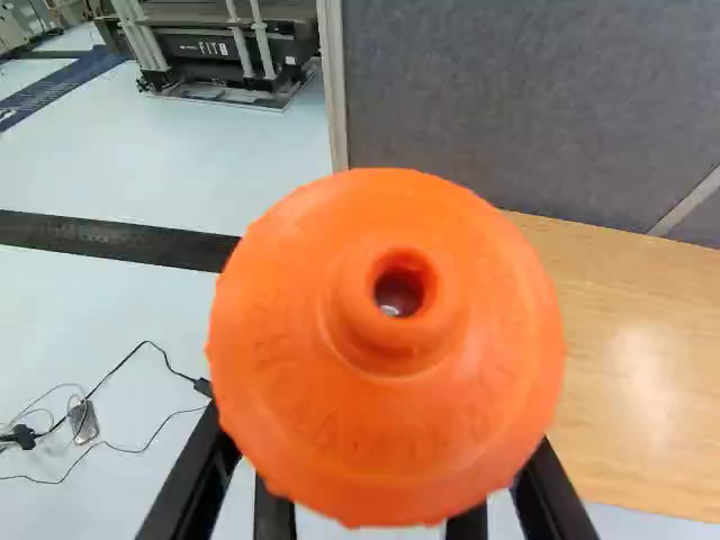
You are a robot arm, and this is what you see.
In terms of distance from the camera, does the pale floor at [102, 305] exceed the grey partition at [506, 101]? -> yes
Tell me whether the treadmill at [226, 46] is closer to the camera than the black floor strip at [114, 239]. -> no
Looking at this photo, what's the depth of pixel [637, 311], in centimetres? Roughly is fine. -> 56 cm.
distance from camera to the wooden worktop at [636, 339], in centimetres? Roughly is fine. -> Roughly 52 cm.
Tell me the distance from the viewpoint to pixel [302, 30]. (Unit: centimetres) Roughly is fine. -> About 202 cm.
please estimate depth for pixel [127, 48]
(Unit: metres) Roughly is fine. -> Approximately 2.37 m.
